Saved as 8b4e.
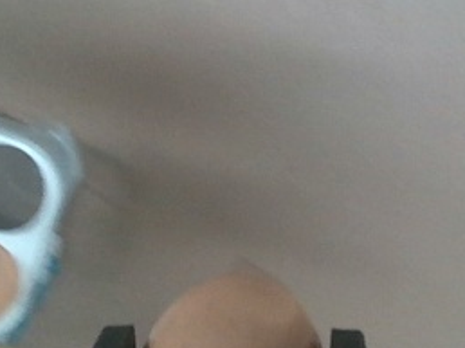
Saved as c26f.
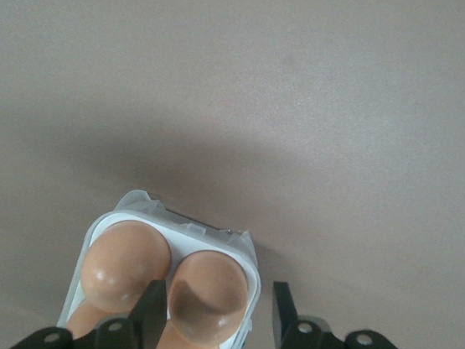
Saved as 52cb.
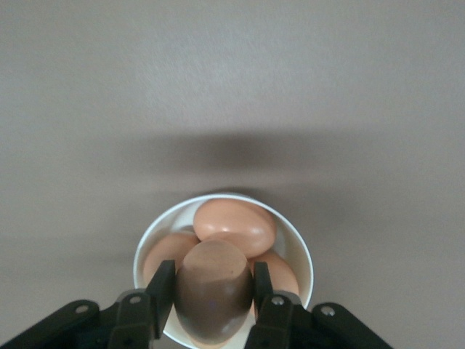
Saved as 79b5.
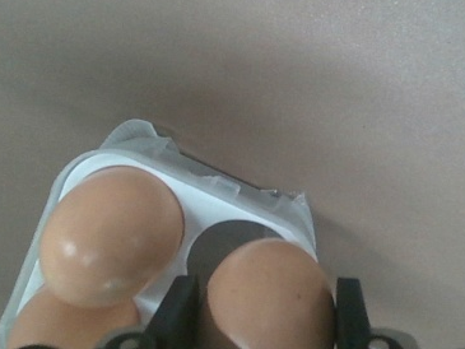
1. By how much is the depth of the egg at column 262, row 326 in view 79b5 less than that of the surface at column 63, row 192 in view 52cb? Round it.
0.08 metres
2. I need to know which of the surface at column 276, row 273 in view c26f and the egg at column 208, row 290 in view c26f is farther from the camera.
The surface at column 276, row 273 in view c26f
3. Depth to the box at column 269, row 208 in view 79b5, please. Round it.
0.19 metres
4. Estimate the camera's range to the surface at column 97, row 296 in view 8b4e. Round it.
0.36 metres
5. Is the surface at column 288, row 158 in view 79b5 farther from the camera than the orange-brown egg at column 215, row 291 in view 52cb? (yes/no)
Yes
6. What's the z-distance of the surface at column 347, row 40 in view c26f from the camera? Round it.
0.20 metres
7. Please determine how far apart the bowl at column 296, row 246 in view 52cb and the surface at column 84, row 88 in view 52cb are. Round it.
0.19 metres
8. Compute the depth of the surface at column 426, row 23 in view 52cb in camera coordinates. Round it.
0.19 metres
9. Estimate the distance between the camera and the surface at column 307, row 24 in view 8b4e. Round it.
0.32 metres
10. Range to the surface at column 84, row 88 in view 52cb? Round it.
0.20 metres
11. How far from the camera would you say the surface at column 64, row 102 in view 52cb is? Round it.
0.21 metres
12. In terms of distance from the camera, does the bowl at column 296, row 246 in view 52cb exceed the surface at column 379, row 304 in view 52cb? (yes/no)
No
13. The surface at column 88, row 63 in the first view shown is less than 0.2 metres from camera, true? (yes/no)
No
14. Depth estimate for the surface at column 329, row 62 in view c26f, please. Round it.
0.20 metres
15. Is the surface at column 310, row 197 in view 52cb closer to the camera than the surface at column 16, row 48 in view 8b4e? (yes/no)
Yes
